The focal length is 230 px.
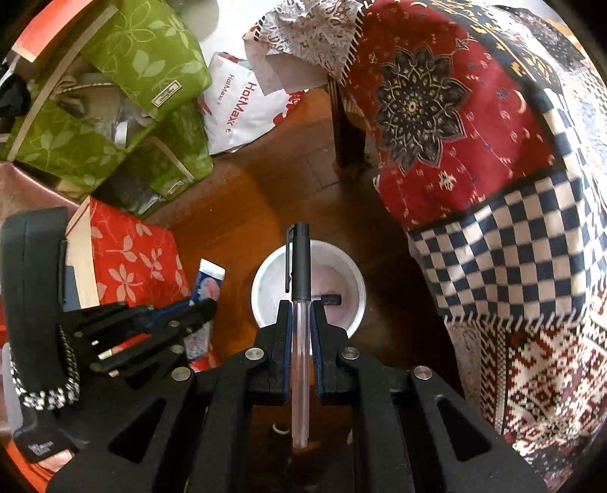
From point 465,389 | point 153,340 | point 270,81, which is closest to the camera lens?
point 153,340

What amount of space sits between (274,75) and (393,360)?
63.0cm

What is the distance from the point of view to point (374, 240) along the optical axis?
1.804ft

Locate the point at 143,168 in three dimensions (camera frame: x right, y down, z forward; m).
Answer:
(-0.426, -0.229, 0.520)

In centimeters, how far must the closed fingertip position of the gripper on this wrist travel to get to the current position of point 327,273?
38.5

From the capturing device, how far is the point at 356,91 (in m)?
0.22

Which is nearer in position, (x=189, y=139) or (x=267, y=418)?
(x=267, y=418)

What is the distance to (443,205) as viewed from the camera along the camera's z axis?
0.15 meters

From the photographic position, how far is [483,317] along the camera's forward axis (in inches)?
6.01

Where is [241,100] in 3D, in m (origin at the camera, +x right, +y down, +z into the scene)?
(-0.152, -0.416, 0.539)

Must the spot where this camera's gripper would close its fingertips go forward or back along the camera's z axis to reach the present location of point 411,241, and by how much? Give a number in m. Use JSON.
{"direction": "forward", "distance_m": 0.077}

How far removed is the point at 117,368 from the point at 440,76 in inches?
10.64

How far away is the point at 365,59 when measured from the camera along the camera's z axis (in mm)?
172

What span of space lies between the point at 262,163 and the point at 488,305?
2.135 feet

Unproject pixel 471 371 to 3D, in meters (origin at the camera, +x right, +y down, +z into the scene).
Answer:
(0.184, 0.126, 0.170)

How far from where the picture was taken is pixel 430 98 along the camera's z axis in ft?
0.42

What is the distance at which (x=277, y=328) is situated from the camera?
0.10 m

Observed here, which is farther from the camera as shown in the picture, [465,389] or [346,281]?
[346,281]

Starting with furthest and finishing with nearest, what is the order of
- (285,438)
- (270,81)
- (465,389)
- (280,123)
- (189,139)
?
(280,123) > (189,139) > (285,438) > (270,81) > (465,389)

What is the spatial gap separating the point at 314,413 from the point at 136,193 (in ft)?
2.69

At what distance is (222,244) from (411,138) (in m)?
0.56

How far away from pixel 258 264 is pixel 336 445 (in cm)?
53.8

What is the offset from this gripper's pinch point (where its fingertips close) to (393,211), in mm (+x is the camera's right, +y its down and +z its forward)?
(86, -72, 66)

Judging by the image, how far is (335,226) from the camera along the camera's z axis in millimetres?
577

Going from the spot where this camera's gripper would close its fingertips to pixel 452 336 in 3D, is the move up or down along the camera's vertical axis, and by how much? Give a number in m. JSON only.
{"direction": "down", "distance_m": 0.055}

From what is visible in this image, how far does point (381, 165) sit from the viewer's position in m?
0.21

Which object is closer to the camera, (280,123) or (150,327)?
(150,327)
